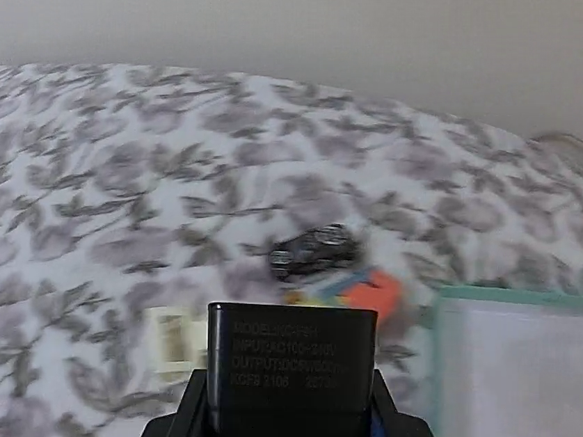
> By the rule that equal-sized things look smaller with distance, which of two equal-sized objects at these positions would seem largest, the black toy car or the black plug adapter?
The black plug adapter.
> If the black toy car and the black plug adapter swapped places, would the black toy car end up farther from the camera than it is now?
No.
